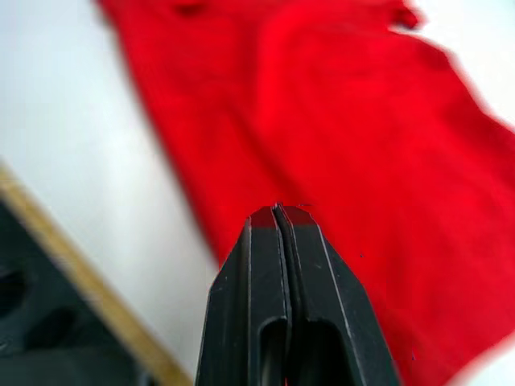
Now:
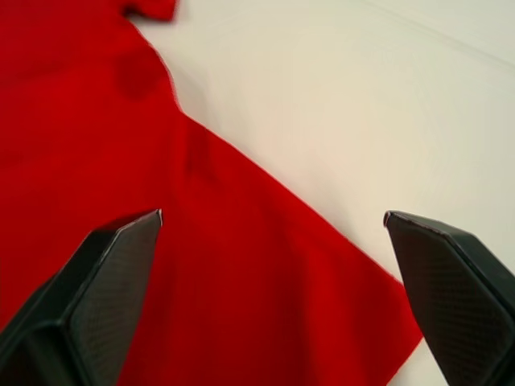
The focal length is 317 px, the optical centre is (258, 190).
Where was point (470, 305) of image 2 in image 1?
on the gripper
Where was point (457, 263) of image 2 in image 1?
on the gripper
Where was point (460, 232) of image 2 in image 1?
on the gripper
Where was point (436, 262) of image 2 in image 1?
on the gripper
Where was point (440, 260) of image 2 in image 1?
on the gripper
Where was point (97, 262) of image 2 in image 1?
on the gripper
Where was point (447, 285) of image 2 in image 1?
on the gripper
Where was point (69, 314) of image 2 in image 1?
on the gripper
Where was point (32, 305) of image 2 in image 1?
on the gripper
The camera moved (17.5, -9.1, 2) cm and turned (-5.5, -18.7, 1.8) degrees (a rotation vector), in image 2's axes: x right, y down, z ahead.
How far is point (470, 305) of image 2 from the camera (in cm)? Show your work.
In image 1: it moves with the camera, so can't triangulate
Depth by eye ≈ 6.2 cm
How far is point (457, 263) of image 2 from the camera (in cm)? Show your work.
In image 1: it moves with the camera, so can't triangulate
Depth by eye ≈ 6.6 cm
